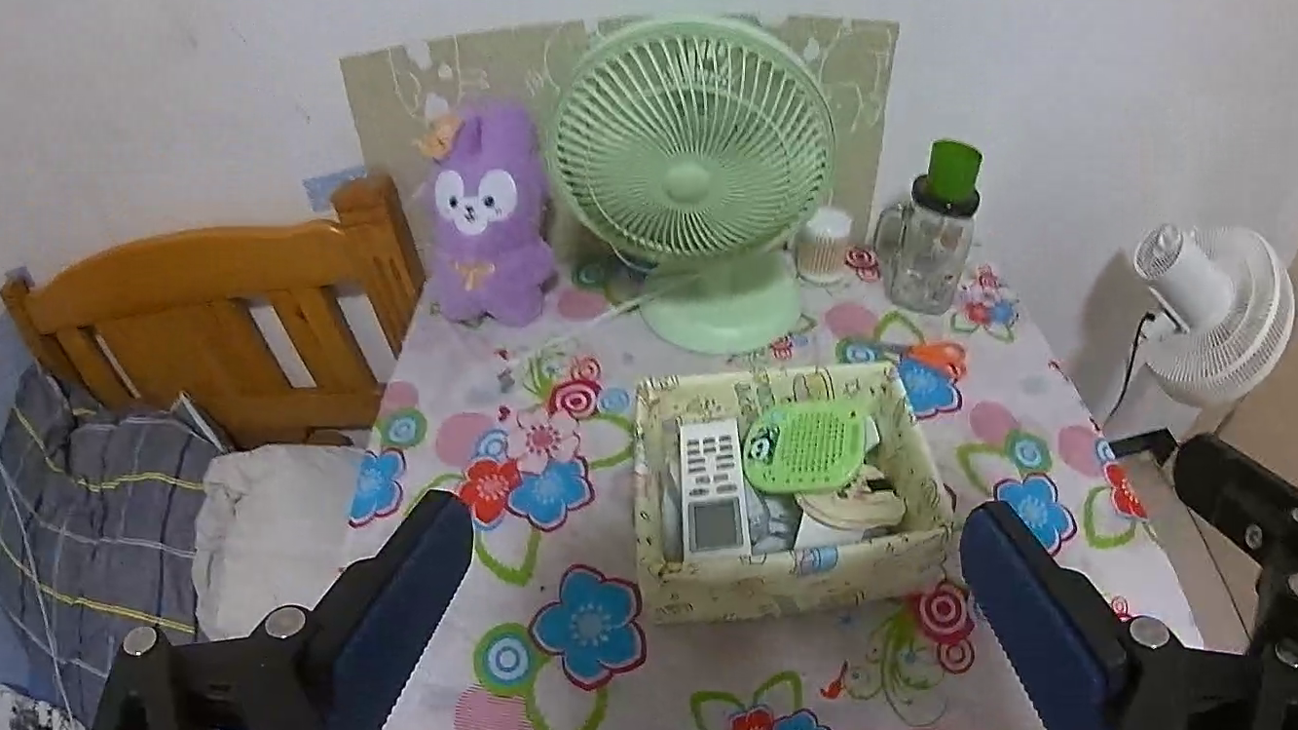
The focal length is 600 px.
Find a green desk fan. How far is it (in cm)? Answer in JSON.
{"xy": [691, 147], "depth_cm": 39.4}
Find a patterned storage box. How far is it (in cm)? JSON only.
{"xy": [723, 588], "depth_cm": 33.0}
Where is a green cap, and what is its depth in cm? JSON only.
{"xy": [956, 165], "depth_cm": 52.5}
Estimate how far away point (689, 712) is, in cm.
33.5
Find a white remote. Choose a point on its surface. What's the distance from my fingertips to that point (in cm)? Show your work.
Where the fingertips would meet: at (711, 482), depth ≈ 13.1 cm
White remote: at (707, 446), depth ≈ 42.9 cm
Forward = object depth - fingertip depth = 42.9 - 13.1 = 29.8 cm
Right of the fingertips ≈ -0.4 cm
Down from the fingertips ≈ 5.3 cm
Straight-line distance = sqrt(forward^2 + right^2 + down^2) = sqrt(29.8^2 + (-0.4)^2 + 5.3^2) = 30.3 cm
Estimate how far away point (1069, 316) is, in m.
0.89
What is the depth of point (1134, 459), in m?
1.31
